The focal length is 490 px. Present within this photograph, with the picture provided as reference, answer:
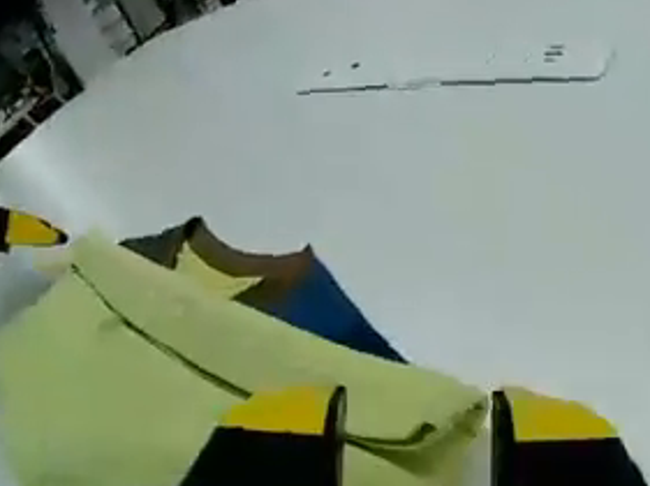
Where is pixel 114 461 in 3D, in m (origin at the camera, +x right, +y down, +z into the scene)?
(-0.107, 0.110, 0.210)

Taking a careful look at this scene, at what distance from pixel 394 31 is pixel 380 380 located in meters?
0.420

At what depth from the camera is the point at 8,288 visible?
1.551ft

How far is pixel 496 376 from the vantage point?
0.537 ft

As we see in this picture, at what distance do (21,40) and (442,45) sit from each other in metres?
6.305

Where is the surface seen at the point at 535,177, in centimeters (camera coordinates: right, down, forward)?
(10.4, -3.1, 22.5)

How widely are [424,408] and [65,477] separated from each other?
0.200 m

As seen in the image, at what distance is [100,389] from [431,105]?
0.285m

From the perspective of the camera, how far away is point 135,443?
0.700 ft

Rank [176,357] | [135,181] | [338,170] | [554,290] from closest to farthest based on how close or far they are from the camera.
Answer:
1. [554,290]
2. [176,357]
3. [338,170]
4. [135,181]

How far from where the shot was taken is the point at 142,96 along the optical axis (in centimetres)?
87.7

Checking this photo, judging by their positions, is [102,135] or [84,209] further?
[102,135]

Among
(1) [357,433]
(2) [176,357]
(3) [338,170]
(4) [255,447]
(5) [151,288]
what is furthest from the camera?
(3) [338,170]

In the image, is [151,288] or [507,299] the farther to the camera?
[151,288]

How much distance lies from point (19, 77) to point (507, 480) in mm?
6421

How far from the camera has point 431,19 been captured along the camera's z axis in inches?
18.15

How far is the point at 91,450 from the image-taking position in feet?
0.726

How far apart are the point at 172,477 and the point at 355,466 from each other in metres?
0.090

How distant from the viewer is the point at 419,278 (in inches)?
8.52

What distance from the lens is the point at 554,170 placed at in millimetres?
222

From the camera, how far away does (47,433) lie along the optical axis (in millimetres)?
245

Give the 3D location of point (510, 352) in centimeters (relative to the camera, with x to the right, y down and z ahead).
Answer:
(6.6, 4.2, 16.8)
